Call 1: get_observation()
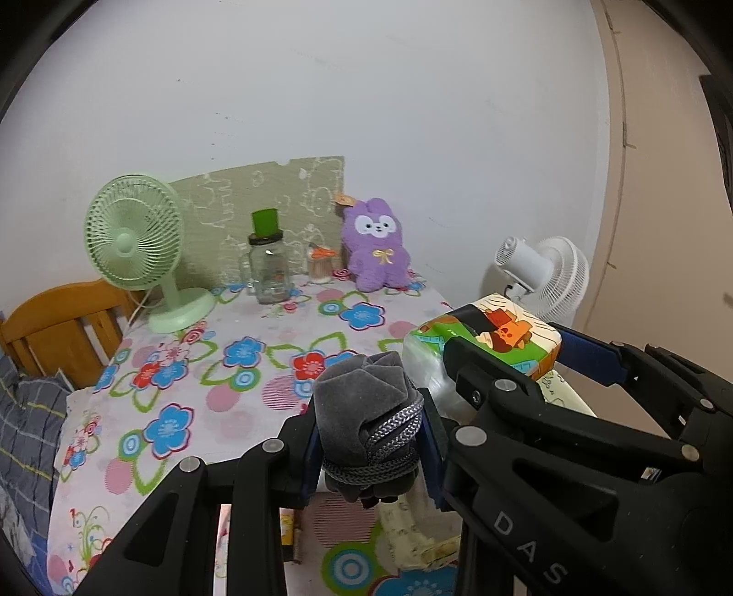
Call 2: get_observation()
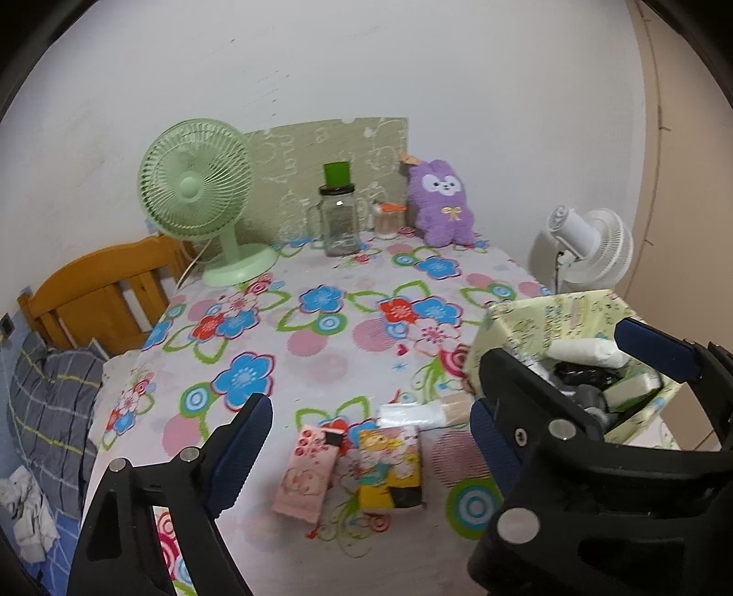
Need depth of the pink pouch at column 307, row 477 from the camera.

20.4 centimetres

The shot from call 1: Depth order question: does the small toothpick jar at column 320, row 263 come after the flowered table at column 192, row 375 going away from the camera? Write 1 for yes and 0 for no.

1

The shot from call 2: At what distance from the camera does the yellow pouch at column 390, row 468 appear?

19.6 centimetres

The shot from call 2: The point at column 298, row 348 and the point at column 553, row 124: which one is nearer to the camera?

the point at column 298, row 348

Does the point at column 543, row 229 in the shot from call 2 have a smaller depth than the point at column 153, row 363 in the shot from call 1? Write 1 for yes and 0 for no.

0

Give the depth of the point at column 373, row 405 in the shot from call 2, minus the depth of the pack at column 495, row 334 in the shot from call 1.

14.3 centimetres

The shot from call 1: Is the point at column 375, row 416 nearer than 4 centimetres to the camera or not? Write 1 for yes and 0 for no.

0

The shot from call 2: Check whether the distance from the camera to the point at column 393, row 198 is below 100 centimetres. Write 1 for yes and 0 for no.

1

